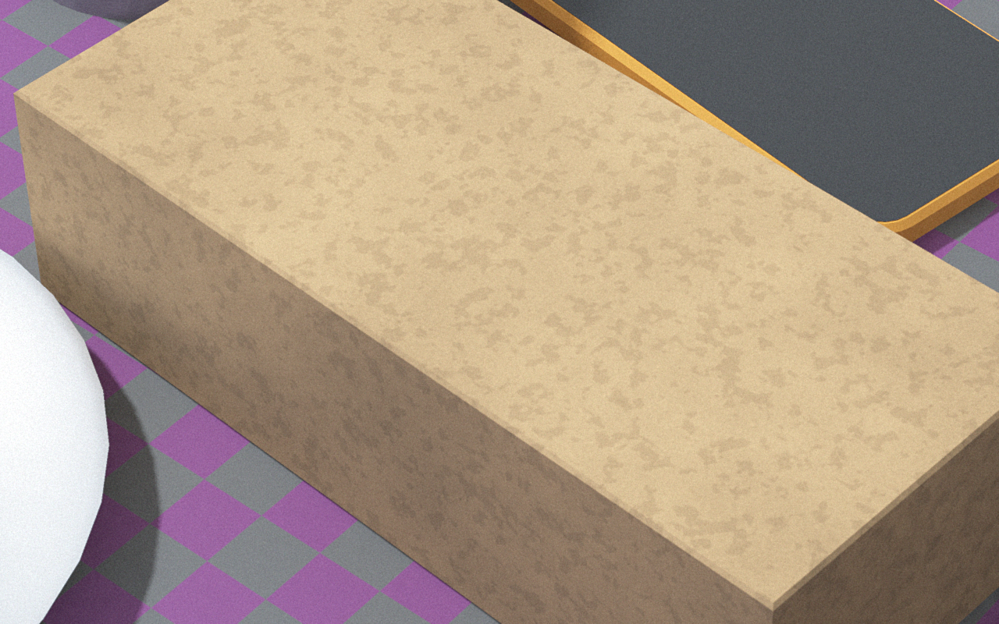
The distance between the lens and point (887, 409) is 54.3 cm.
The depth at point (76, 321) is 64.2 cm.
Relative to the camera, point (24, 317) sits at a depth of 62.3 cm.
From the lens, point (703, 526) is about 52.3 cm away.
Depth-wise, of point (282, 460) and point (704, 593), the nearer is point (704, 593).
From the lens, point (354, 155) is about 59.5 cm away.
